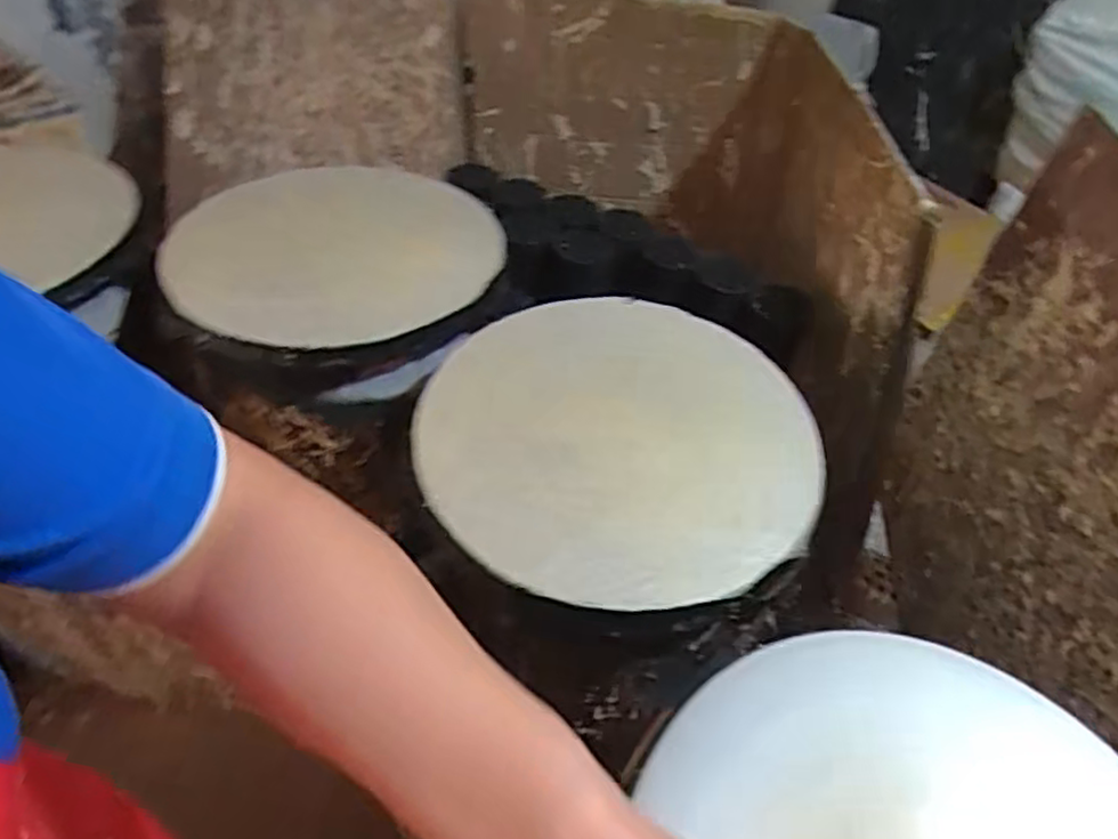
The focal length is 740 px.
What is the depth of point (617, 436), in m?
0.686
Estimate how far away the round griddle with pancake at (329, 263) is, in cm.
90.7
